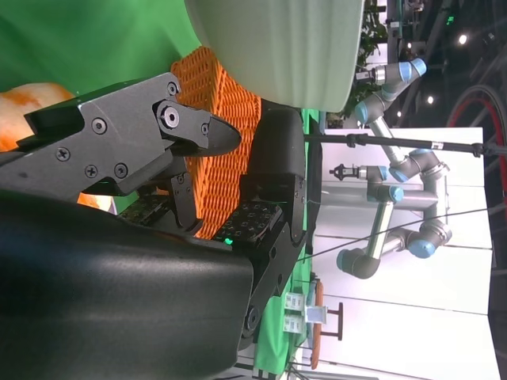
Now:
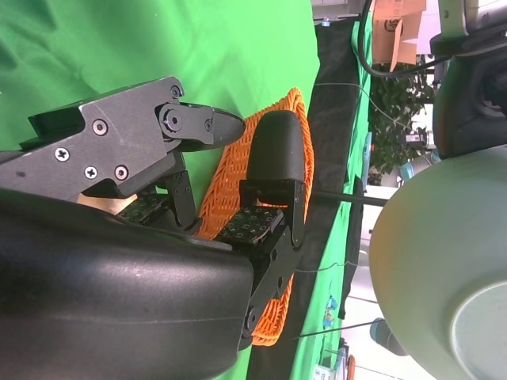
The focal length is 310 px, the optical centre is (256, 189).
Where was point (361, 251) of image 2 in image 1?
[324, 191]
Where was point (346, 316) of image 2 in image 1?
[314, 251]
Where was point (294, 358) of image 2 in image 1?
hidden
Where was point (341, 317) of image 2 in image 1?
[309, 253]
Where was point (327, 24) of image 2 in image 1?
out of view
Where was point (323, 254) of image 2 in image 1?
hidden
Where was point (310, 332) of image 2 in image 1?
hidden
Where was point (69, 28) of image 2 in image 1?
out of view
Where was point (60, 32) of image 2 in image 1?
out of view
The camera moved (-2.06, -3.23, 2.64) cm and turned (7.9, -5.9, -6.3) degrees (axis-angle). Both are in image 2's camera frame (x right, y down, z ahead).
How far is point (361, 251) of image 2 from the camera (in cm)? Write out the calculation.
In image 1: (324, 191)
Lens distortion: small
With the camera's turn undone = (324, 191) rotated by (-7.9, 5.9, 6.3) degrees = (356, 244)
Disparity in y = 244 − 251 = -7 px, too small to triangulate
Estimated depth ≈ 161.7 cm
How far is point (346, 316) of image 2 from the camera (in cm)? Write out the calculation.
In image 1: (314, 251)
Lens distortion: small
With the camera's turn undone = (314, 251) rotated by (-7.9, 5.9, 6.3) degrees = (341, 307)
Disparity in y = 307 − 316 = -9 px, too small to triangulate
Estimated depth ≈ 173.7 cm
